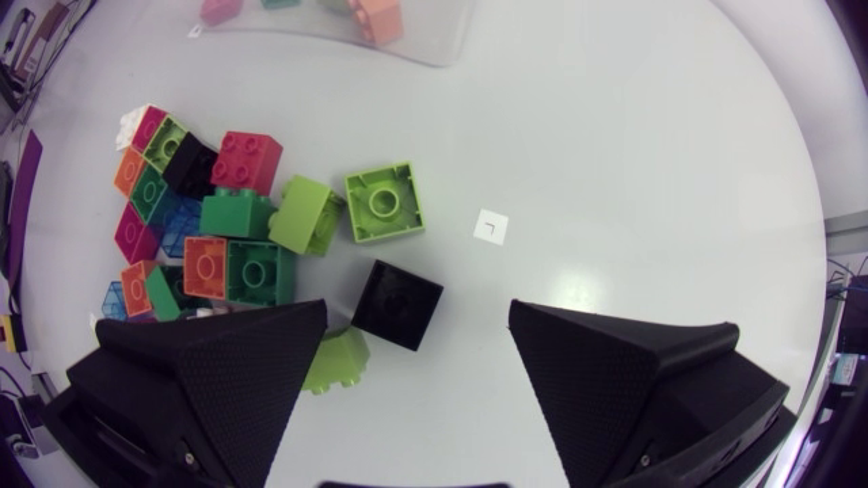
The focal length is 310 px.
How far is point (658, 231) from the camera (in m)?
0.156
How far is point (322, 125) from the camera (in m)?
0.162
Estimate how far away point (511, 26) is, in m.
0.171
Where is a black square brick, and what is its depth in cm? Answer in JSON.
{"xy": [398, 304], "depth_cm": 13.2}
